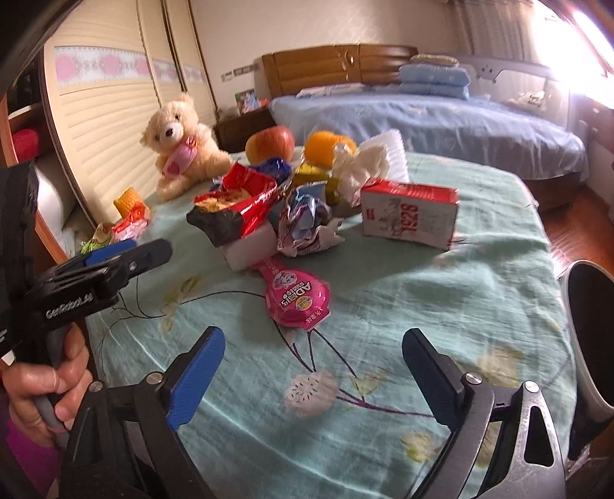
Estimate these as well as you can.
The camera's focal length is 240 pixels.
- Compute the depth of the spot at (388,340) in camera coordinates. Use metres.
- Around 0.139 metres.
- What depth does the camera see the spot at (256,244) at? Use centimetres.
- Looks like 20.1 centimetres.
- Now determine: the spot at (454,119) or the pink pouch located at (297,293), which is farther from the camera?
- The spot at (454,119), it's more distant.
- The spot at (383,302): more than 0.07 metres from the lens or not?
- yes
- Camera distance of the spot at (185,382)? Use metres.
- It's about 0.070 metres away.
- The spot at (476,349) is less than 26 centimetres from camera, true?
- yes
